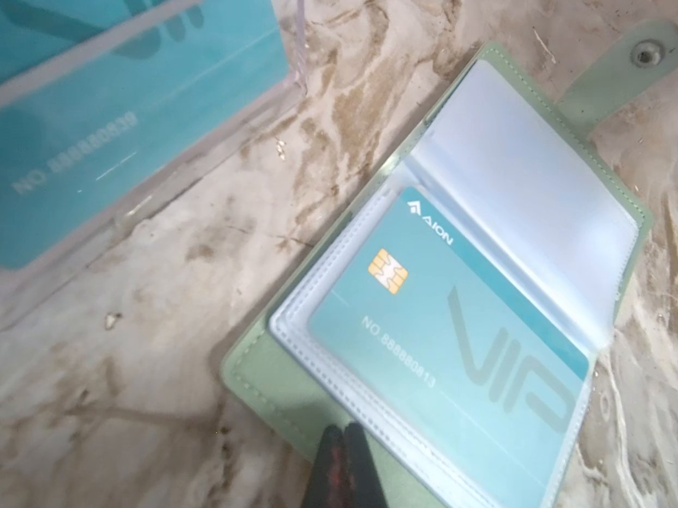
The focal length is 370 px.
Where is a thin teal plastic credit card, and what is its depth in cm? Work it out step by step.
Position in the image: (423, 316)
Edge pixels: (356, 254), (562, 446)
Size in the image = √((562 - 356)² + (446 - 254)²) = 282 px
Actual size ≈ 8.7 cm
Distance from the camera = focal length × actual size / size in the image = 370 × 8.7 / 282 = 11.4 cm
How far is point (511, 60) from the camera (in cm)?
15.7
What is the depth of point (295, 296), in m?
0.100
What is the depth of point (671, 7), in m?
0.231
